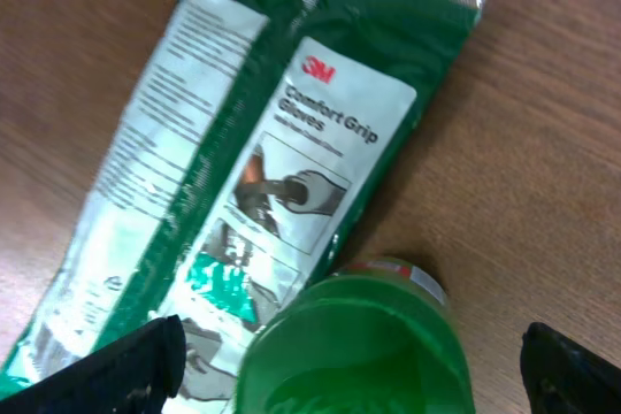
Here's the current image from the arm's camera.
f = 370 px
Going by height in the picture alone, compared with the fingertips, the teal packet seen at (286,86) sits higher.
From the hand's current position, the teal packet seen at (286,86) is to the left.
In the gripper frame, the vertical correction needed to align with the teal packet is 49mm up.
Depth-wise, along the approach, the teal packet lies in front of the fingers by 113mm.
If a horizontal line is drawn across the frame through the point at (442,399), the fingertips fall above it.
